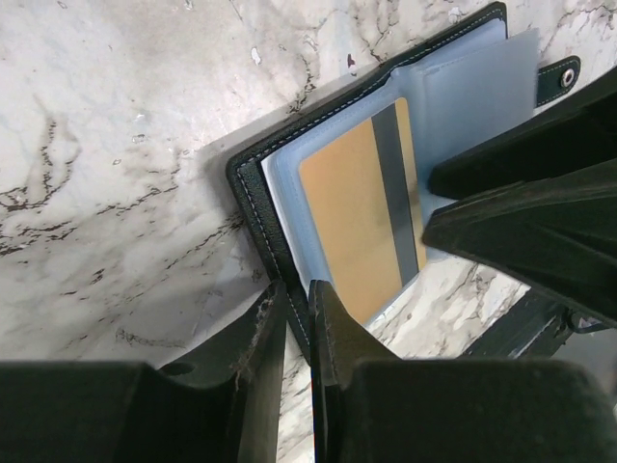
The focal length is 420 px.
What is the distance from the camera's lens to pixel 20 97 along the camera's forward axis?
97 mm

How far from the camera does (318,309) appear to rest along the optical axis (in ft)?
0.371

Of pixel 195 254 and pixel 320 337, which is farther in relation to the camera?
pixel 195 254

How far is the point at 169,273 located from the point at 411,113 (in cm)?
10.7

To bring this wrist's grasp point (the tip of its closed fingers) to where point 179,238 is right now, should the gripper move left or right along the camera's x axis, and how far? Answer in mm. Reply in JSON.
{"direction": "left", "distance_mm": 38}

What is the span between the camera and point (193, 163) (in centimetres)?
12.7

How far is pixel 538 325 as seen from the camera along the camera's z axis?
0.369m

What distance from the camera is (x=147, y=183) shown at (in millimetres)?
121

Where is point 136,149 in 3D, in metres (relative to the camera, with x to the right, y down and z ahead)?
(-0.047, -0.023, 0.116)

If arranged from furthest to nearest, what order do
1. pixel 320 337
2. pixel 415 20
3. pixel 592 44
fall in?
1. pixel 592 44
2. pixel 415 20
3. pixel 320 337

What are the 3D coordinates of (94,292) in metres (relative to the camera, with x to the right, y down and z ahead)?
(-0.061, 0.018, 0.121)

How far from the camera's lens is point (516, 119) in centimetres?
20.1

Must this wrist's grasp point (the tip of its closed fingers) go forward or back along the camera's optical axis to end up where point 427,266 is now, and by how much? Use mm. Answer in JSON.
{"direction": "forward", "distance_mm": 77}

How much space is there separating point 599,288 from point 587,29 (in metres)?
0.193

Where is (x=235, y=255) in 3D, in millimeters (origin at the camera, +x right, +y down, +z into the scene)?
(-25, 8, 147)

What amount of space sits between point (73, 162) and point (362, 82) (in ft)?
0.323

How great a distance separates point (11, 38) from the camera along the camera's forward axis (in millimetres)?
93

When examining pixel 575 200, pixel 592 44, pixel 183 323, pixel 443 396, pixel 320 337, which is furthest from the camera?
pixel 592 44

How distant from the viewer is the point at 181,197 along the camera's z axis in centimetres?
12.8

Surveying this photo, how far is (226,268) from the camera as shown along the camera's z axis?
146 mm

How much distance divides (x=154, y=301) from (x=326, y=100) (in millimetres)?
90

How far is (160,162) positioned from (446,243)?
3.99 inches

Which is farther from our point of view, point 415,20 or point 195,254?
point 415,20

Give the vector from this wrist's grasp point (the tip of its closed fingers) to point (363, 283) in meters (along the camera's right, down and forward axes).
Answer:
(0.026, 0.001, 0.026)

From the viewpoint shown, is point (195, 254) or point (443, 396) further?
point (195, 254)

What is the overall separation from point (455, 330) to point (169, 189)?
21.6 centimetres

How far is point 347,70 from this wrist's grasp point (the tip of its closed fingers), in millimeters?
80
